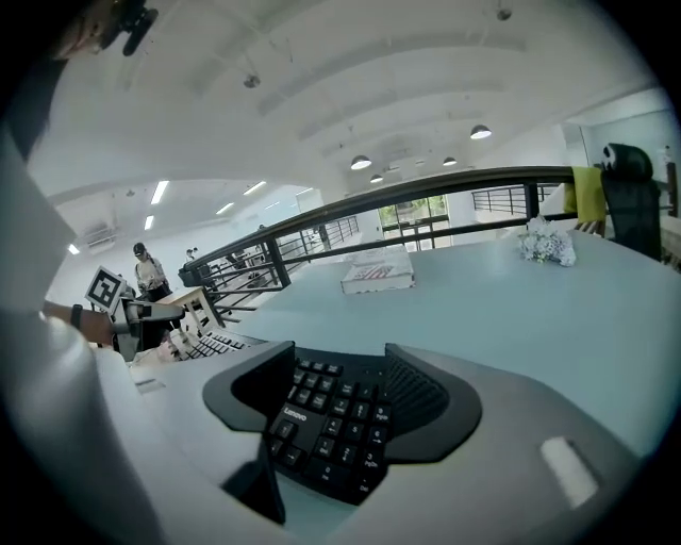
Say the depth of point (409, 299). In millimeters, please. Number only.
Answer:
297
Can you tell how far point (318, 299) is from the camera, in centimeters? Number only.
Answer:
40.0
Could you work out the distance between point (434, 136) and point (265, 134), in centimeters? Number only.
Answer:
469.9
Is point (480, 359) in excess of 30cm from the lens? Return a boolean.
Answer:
false
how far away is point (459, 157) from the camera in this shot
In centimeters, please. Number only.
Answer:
424.9
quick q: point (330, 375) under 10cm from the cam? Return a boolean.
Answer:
false
